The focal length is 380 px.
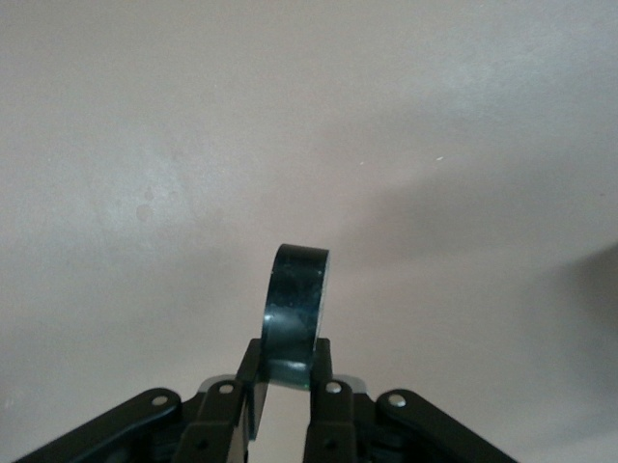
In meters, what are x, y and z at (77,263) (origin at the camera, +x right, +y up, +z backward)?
(-0.192, -0.023, -0.304)

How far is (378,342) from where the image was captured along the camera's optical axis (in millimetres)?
315

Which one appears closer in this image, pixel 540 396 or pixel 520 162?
pixel 520 162

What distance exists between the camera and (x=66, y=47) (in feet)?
0.89

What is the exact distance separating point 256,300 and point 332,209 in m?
0.10

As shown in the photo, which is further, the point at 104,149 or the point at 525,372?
the point at 525,372

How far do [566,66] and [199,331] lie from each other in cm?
34.8

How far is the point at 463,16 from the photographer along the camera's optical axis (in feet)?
0.86

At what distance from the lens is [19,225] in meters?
0.30

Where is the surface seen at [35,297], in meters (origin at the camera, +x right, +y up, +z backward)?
(-0.232, -0.052, -0.311)

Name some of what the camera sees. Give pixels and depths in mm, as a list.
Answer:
- black roll (295, 313): 131 mm

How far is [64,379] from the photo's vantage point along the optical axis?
1.074ft

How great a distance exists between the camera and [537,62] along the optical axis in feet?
0.88

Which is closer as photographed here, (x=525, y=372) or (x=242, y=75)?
(x=242, y=75)

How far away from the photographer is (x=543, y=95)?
272mm

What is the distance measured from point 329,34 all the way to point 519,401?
341 millimetres

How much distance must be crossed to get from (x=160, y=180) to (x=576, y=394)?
393mm

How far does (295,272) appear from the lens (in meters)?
0.14
